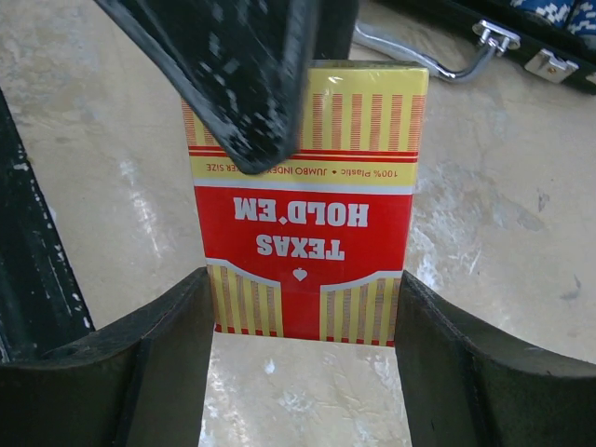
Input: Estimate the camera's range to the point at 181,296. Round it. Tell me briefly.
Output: About 11 cm.
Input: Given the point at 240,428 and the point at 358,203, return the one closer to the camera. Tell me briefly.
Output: It looks like the point at 358,203 is nearer.
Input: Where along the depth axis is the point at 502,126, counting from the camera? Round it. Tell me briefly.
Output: I'd say 31 cm.
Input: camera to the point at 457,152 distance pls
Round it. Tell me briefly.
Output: That's 31 cm.
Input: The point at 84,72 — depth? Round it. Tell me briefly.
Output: Its depth is about 33 cm.
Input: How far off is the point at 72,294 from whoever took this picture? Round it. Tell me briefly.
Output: Close to 30 cm.
